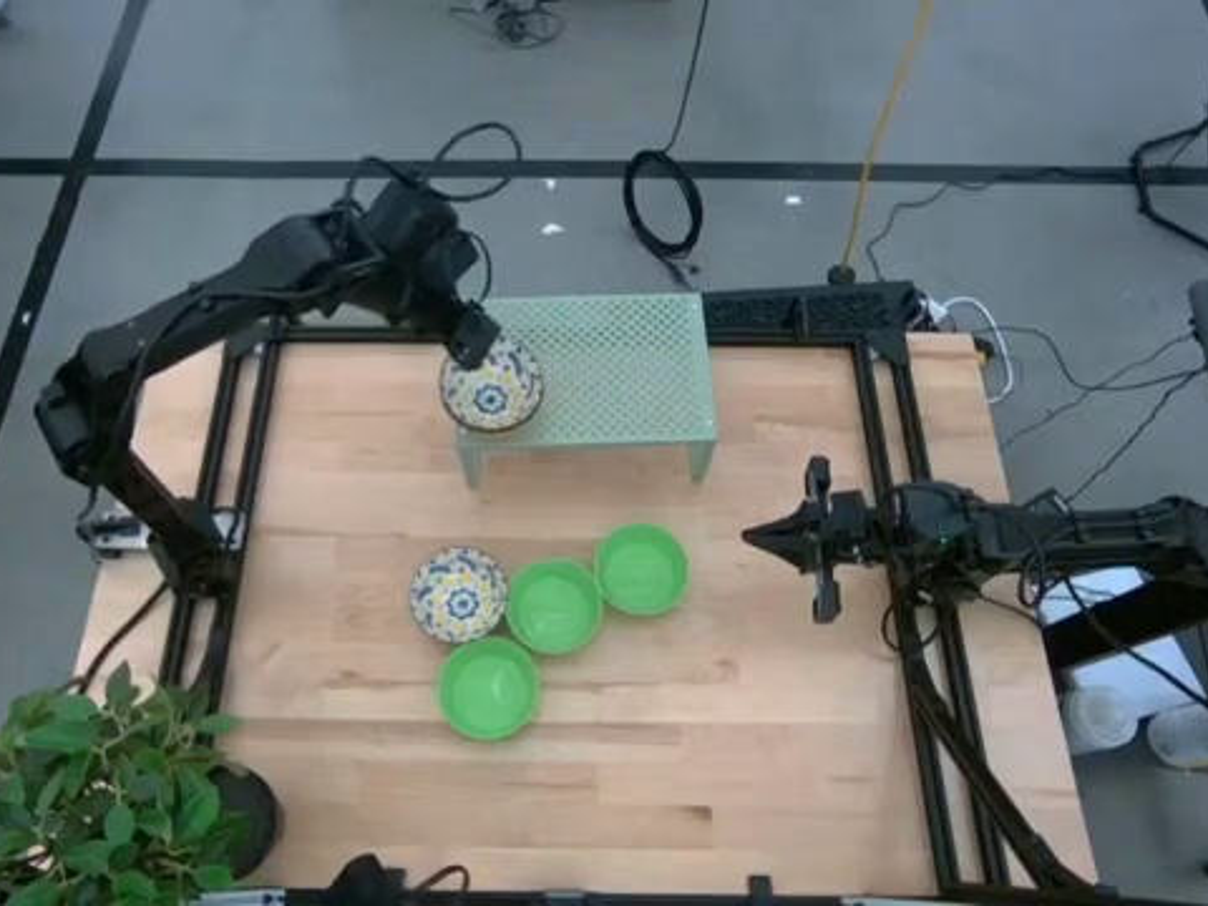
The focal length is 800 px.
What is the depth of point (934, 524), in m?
0.775
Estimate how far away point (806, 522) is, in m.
0.872
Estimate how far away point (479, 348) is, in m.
0.799
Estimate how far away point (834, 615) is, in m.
0.827
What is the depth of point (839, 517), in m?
0.814
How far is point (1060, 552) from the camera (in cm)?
85.0
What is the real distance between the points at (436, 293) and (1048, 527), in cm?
68.4
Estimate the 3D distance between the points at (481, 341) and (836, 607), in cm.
45.0
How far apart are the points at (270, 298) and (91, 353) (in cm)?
14.8
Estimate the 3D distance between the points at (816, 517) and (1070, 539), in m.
0.256
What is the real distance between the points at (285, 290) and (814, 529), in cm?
59.9
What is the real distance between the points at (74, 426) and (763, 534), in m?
0.682
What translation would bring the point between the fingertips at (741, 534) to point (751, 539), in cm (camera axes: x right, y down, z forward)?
1.0, 0.5, -0.6
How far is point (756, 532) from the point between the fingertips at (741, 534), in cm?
1.7
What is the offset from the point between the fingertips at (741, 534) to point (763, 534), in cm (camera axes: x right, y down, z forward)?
2.2, -0.1, -1.3
